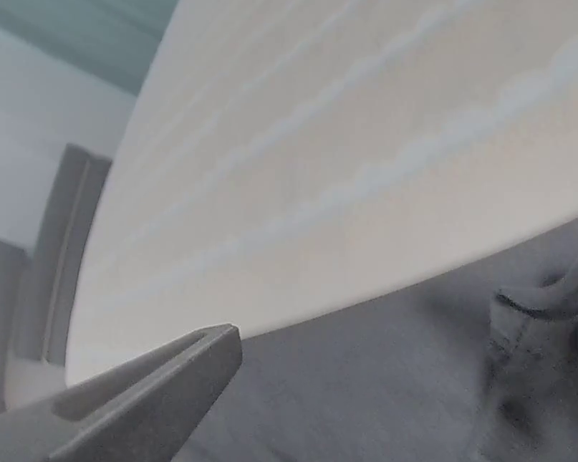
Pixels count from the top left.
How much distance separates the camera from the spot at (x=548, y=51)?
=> 11.2 centimeters
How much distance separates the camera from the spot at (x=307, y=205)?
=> 22.3 centimeters
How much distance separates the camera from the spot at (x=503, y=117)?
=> 12.7 centimeters
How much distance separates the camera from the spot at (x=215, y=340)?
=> 9.4 centimeters
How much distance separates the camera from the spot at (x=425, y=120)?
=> 16.2 centimeters
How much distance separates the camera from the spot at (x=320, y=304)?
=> 19.6 centimeters
